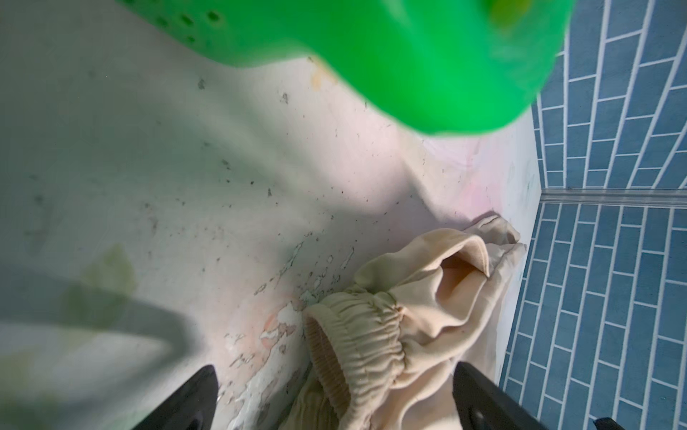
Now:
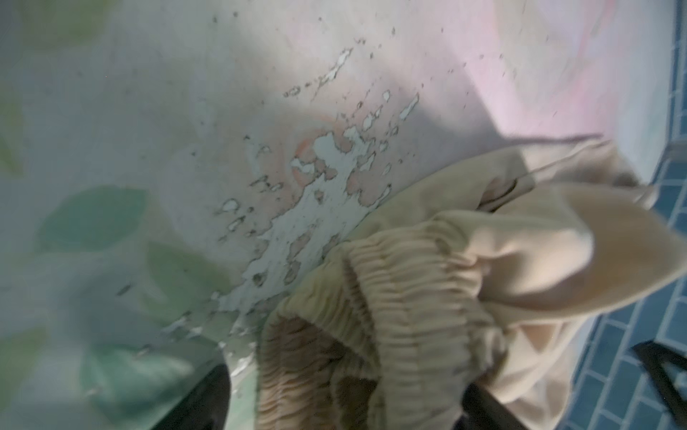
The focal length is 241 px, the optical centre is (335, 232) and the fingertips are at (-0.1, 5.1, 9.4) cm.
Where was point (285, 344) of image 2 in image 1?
out of view
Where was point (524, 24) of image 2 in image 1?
[425, 170]
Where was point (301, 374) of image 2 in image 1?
out of view
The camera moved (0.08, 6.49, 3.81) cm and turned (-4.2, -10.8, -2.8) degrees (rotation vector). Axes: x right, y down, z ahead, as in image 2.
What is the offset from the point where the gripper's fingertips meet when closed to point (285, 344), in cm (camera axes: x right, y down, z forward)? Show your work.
Match in image 1: out of view, so can't triangulate
Estimated depth ≈ 10.4 cm
Right of the camera ≈ -2.1 cm
Down from the camera ≈ 4.5 cm
Offset = (right, down, depth) − fingertips = (-2.1, 4.5, 10.4) − (-0.1, 5.1, 9.4) = (-2.0, -0.6, 1.0) cm
Between the fingers? maybe
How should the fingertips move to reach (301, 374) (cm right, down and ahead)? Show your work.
Match in image 1: out of view, so can't triangulate
Estimated depth ≈ 10.7 cm
Right of the camera ≈ -1.5 cm
Down from the camera ≈ 5.9 cm
Offset = (right, down, depth) − fingertips = (-1.5, 5.9, 10.7) − (-0.1, 5.1, 9.4) = (-1.4, 0.8, 1.3) cm
Between the fingers? maybe
